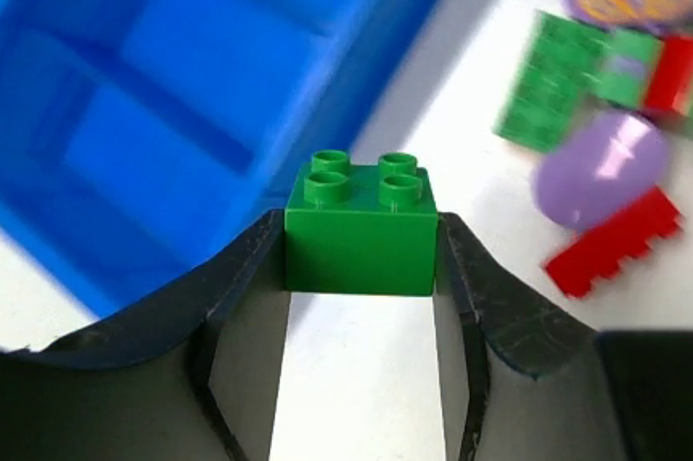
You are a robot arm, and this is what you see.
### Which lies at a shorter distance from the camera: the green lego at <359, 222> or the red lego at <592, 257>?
green lego

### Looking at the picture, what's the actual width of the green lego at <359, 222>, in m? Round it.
0.03

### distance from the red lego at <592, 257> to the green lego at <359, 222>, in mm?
189

